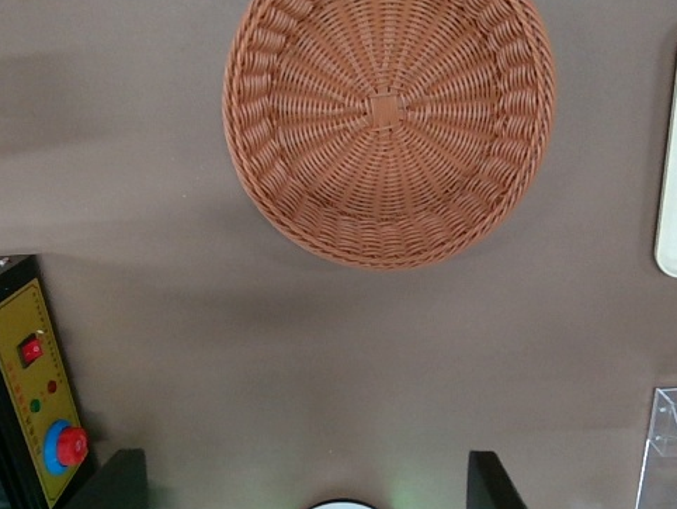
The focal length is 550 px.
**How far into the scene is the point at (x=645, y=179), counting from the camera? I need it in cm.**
55.8 centimetres or so.

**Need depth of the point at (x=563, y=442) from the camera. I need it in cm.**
Close to 66.7 centimetres.

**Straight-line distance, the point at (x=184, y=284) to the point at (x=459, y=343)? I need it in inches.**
About 12.5 inches apart.

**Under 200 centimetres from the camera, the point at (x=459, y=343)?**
yes

